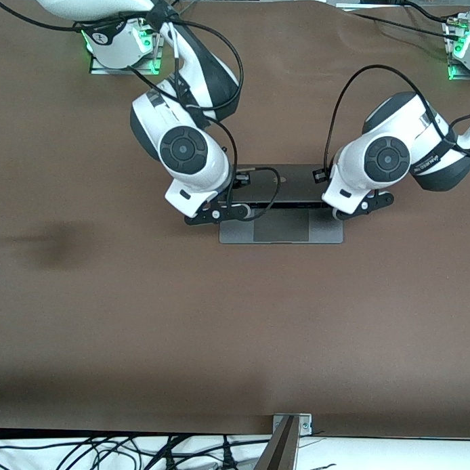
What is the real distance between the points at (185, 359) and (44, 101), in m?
0.82
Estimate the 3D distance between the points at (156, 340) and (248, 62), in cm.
78.5
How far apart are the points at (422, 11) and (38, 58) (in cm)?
112.8
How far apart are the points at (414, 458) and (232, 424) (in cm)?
39.7
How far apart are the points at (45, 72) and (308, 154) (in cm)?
78.8
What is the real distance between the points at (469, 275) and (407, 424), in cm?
37.3
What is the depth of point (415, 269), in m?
1.07
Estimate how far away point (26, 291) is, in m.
1.05
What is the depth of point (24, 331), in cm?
102.1
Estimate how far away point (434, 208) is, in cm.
112.8
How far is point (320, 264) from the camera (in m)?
1.08
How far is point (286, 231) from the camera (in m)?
1.10
